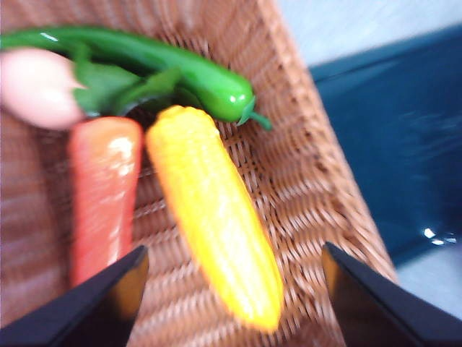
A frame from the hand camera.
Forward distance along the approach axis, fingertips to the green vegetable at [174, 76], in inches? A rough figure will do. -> 4
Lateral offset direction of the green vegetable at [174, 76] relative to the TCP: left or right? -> left
